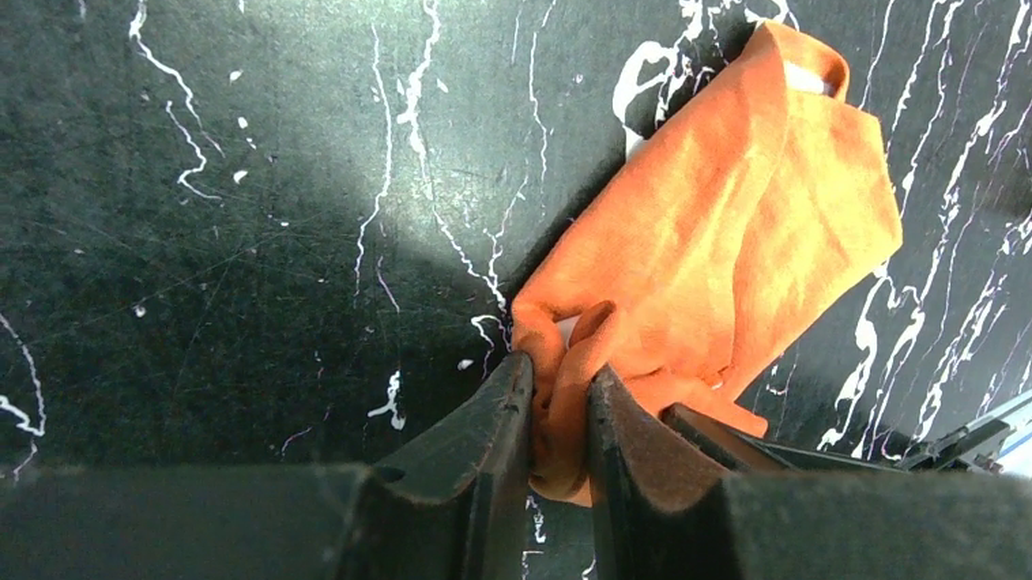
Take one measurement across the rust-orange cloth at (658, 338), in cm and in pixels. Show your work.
Physical size: about 14.2 cm
Edges: (539, 492), (843, 102)
Size in the image = sqrt((843 - 539)^2 + (492 - 102)^2) = 494 px
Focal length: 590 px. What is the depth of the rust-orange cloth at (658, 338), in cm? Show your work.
Distance from the camera = focal length * physical size / size in the image = 590 * 14.2 / 494 = 17.0 cm
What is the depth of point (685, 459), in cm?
8.3
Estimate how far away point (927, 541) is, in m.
0.03
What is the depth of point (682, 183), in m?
0.15
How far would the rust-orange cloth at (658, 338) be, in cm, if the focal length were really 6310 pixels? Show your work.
Distance from the camera = focal length * physical size / size in the image = 6310 * 14.2 / 494 = 181.4 cm
